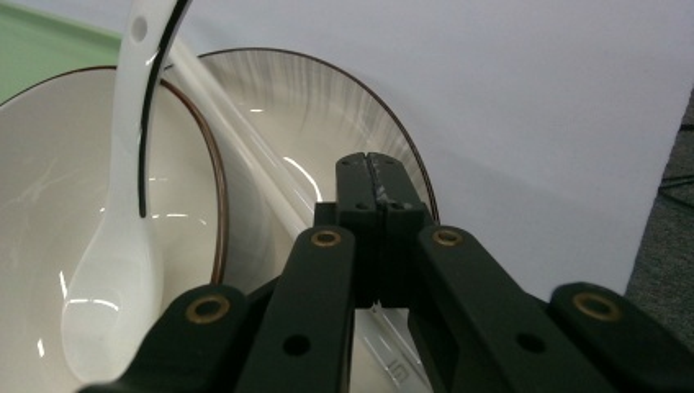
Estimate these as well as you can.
- Tell me how far into the scene the plate @ (x=328, y=107) sits, measured from the camera. Report lengths in centimetres.
- 14.8 cm
- camera to the point at (x=383, y=262) distance pls
Report lengths in centimetres.
- 8.5 cm
- What depth would a depth sensor at the camera report for the point at (x=36, y=318) in centimetres?
- 12.7 cm
- For this image, determine the depth of the point at (x=310, y=158). Report lengths in centimetres.
- 15.5 cm
- how far is the plate @ (x=328, y=107) from the point at (x=36, y=318) in real life
Report lengths in centimetres.
- 13.3 cm
